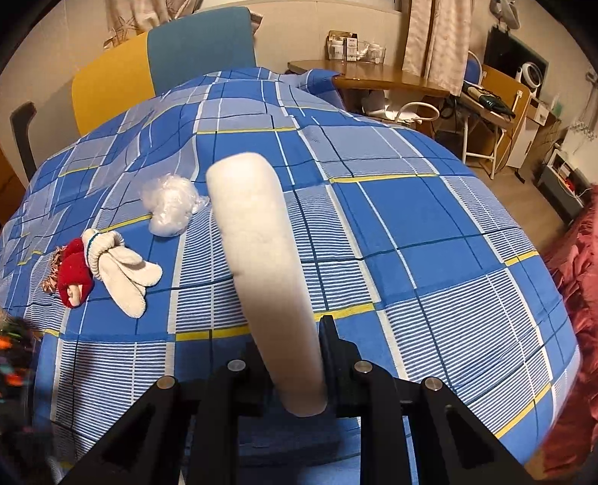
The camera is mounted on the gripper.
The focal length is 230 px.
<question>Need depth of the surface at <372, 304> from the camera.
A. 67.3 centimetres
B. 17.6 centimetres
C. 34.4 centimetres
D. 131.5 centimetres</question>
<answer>B</answer>
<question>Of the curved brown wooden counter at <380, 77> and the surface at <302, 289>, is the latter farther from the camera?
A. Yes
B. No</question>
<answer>B</answer>
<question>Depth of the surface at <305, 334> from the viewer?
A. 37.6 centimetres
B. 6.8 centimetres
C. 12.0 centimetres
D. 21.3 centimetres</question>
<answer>B</answer>
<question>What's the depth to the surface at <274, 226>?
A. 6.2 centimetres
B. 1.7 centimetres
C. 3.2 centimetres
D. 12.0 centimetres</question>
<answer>A</answer>
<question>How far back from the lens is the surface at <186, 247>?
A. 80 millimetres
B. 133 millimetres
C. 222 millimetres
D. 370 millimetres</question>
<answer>C</answer>
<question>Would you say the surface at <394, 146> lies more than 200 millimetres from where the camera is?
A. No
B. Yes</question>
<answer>B</answer>
